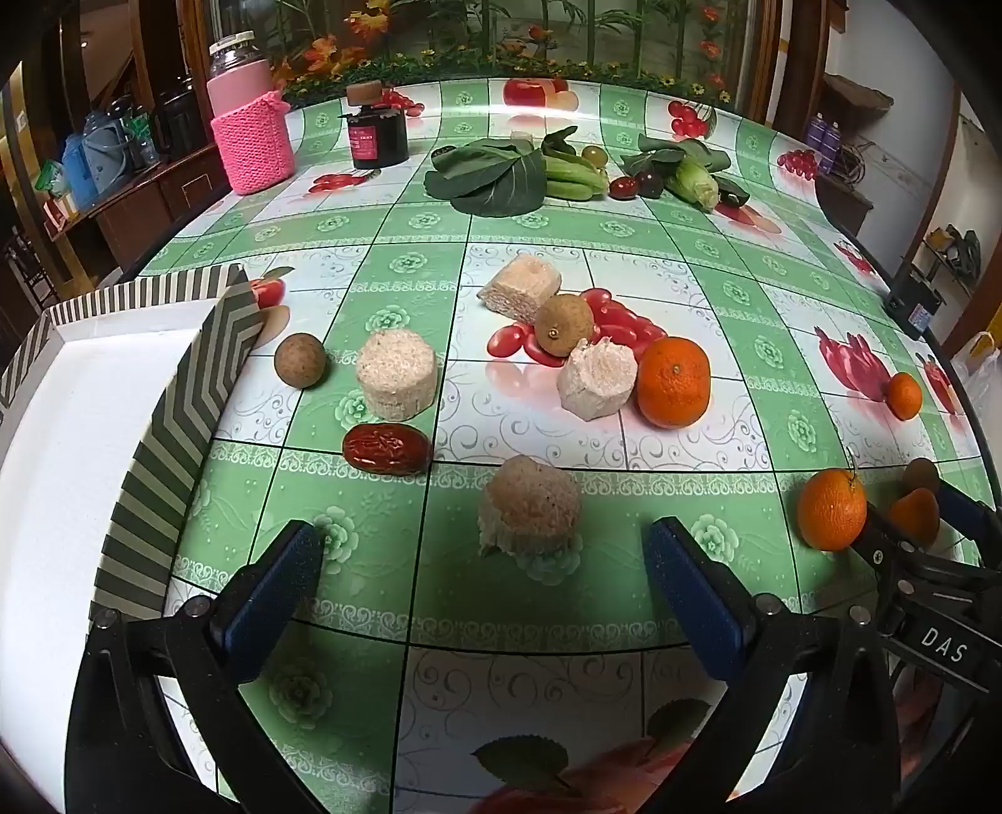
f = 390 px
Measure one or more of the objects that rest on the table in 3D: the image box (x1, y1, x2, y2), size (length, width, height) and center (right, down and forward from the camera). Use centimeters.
- beige yam chunk: [478, 455, 581, 555]; [2.6, 2.6, 1.7]; [0.8, 3.1, 10.8] cm
- red date: [342, 423, 431, 476]; [2.7, 1.4, 1.6]; [-3.6, 1.6, 11.8] cm
- beige yam chunk: [557, 337, 638, 421]; [2.6, 2.4, 1.9]; [3.5, -0.8, 13.6] cm

